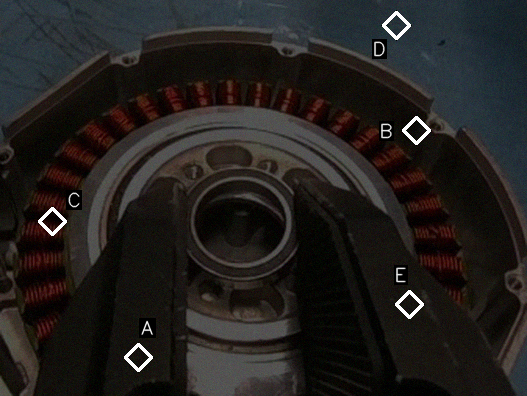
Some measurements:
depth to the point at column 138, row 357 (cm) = 6.2
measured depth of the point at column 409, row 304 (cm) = 7.0
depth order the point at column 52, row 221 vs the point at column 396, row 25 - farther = point at column 396, row 25
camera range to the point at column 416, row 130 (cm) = 12.4
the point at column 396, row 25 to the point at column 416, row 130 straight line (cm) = 8.5
